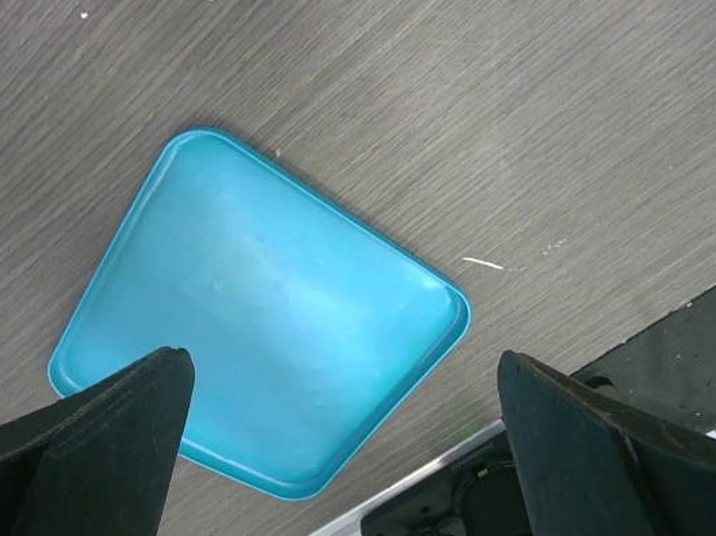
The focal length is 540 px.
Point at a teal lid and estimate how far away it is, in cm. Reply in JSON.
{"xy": [273, 306], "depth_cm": 30.1}
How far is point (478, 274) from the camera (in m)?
0.299
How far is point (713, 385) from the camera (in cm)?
33.9
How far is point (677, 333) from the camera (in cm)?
32.2
